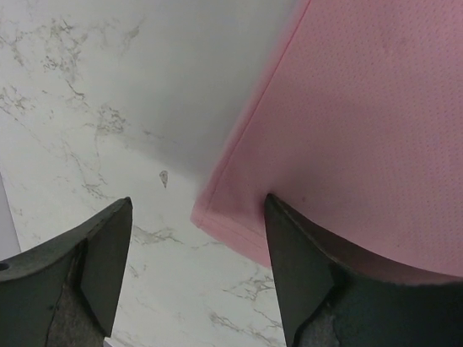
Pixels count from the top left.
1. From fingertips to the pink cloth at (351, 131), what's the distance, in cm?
7.0 cm
